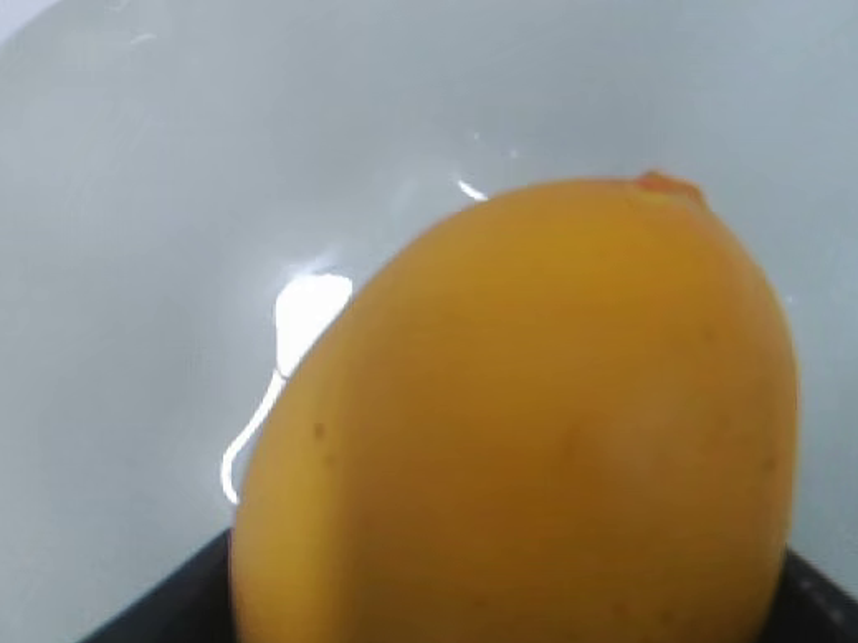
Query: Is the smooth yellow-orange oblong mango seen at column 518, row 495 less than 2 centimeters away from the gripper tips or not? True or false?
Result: False
